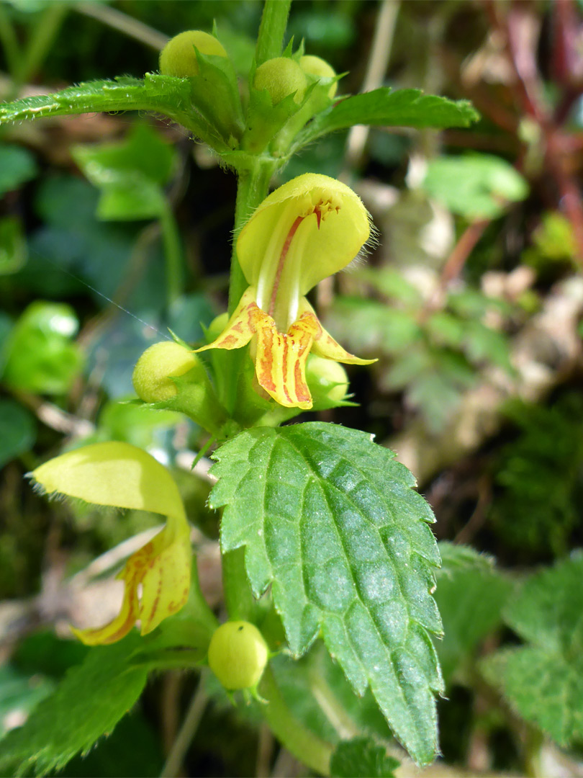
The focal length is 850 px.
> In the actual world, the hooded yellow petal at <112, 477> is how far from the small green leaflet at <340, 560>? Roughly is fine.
Approximately 1 inch.
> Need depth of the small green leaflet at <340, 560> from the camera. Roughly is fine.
It's 3 inches away.
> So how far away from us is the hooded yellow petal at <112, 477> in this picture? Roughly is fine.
It's 3 inches away.
